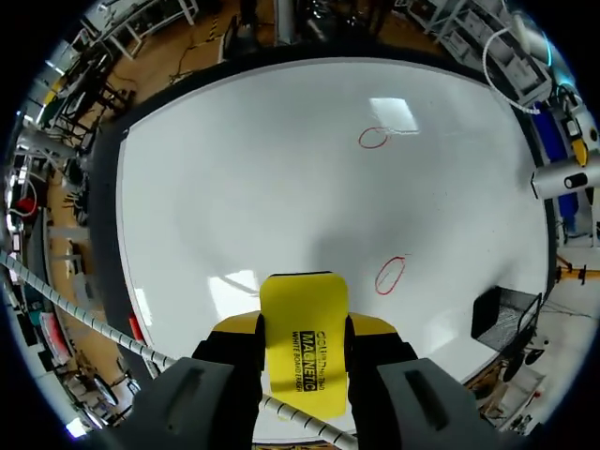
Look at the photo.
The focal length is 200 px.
Input: Depth check: is the point at [148, 315] in front of the yellow eraser @ [304, 347] from the camera's point of view? Write 1 for yes and 0 for no.
Output: 0
Input: Find the distance between the point at [412, 81] and the camera.
Output: 21.1 cm
Input: How much distance separates the camera from the point at [305, 127]?
Output: 20.6 cm
Input: Estimate how far from the lens the point at [220, 224] is.
Output: 20.1 cm
Input: Distance from the point at [304, 259] to the yellow eraser @ [304, 347]?
Output: 11.4 cm
Input: Distance of the point at [274, 94] from the lens?
Output: 20.9 cm
Input: depth from camera for the point at [304, 259]
Output: 19.9 cm
Input: How far is the point at [150, 192] away from the point at [148, 315]?
Output: 17.2 cm
